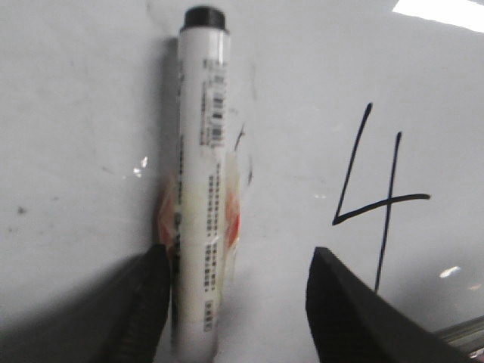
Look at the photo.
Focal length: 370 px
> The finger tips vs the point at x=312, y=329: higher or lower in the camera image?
Higher
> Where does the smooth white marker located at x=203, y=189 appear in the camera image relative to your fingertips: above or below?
Above
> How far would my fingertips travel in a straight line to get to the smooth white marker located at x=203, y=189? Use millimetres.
Around 31 millimetres
